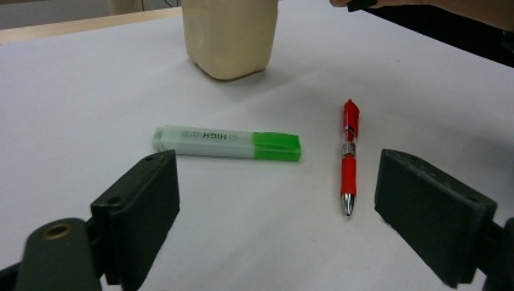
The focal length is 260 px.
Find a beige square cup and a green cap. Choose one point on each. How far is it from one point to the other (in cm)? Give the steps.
Beige square cup: pixel (229, 26), depth: about 24.8 cm
Green cap: pixel (277, 146), depth: about 21.9 cm
Difference across the image: about 12.1 cm
Depth difference = 24.8 - 21.9 = 2.9 cm
Distance = sqrt(difference across the image^2 + depth difference^2) = sqrt(12.1^2 + 2.9^2) = 12.4 cm
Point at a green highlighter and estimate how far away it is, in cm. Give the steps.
Pixel: (195, 142)
Edge pixels: (153, 138), (299, 148)
Span in the image = sqrt((299 - 153)^2 + (148 - 138)^2) = 146 px
Real span: about 12.0 cm
Depth = focal length * real span / span in the image = 260 * 12.0 / 146 = 21.4 cm
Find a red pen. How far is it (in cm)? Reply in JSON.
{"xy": [350, 109], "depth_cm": 27.4}
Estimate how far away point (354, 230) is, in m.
0.186
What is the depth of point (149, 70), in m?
0.301
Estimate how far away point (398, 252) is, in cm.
17.8
